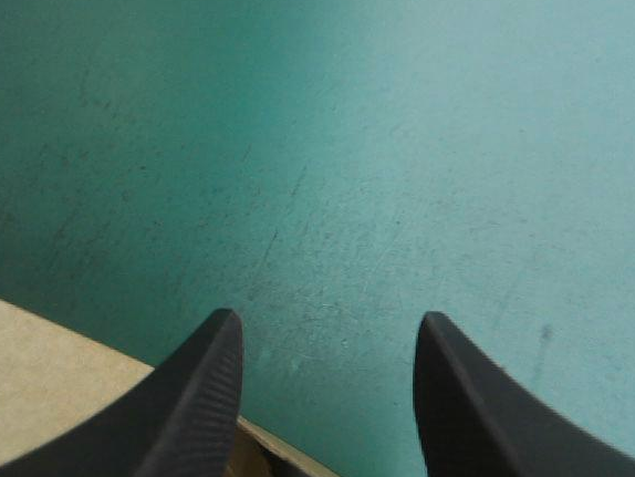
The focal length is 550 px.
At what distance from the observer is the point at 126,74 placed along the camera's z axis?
43.7 centimetres

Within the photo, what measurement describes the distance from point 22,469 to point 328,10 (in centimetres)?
43.7

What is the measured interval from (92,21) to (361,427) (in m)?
0.383

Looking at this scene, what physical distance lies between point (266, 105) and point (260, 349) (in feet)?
0.606

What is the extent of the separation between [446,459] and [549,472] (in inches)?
1.34

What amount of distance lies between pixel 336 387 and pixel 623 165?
257 millimetres

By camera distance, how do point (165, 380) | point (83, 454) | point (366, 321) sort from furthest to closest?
point (366, 321) > point (165, 380) > point (83, 454)

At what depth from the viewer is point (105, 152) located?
420 mm

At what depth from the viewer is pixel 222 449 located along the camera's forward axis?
108 mm

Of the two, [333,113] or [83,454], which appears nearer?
[83,454]

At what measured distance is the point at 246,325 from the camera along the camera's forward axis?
0.378 meters

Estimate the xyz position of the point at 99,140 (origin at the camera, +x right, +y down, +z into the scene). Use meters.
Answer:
(-0.169, -0.076, 0.423)

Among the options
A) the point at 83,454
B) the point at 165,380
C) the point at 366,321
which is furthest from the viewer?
the point at 366,321

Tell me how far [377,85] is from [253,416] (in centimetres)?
25.7

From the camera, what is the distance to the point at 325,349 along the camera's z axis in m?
0.371

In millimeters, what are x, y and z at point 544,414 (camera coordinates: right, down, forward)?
(33, 26, 82)

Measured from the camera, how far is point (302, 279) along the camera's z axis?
38.5cm

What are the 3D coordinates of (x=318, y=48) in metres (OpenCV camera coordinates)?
(0.000, -0.154, 0.434)

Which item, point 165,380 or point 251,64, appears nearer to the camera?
point 165,380

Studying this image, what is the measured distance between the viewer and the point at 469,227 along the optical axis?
15.23 inches

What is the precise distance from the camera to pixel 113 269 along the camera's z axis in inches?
15.52

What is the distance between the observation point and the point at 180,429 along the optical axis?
7.8 cm
